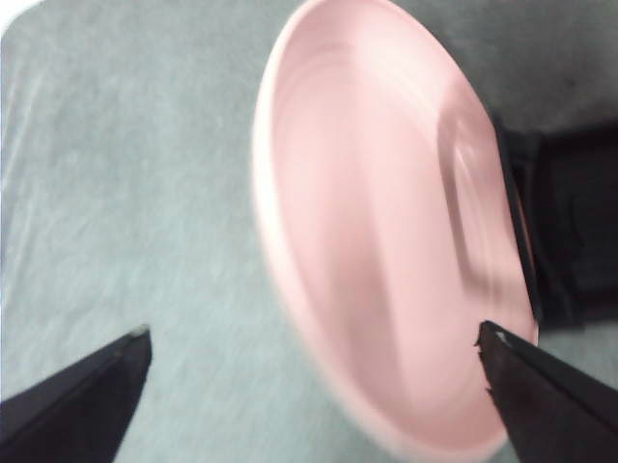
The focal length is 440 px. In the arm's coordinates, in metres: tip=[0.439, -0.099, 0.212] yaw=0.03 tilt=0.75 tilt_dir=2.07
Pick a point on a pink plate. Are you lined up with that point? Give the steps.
Pink plate: at (382, 204)
Where the gripper would land if it went straight down: (388, 347)
Gap right in the image ~ -0.003 m
Gap up in the image ~ 0.070 m
Image right, in the arm's axes = (cos(yaw), sin(yaw)) = (cos(0.03), sin(0.03)) = (1.000, 0.030)
Image up, in the arm's axes = (-sin(yaw), cos(yaw)) = (-0.030, 1.000)
Move = gap right * image right + gap up * image up = -0.003 * (1.000, 0.030) + 0.070 * (-0.030, 1.000) = (-0.005, 0.070) m
New position = tip + move = (0.439, -0.099) + (-0.005, 0.070) = (0.434, -0.029) m
Distance to move = sqrt((-0.005)**2 + 0.070**2) = 0.070 m
Lined up (within 0.02 m)? 0.070 >= 0.02, so no
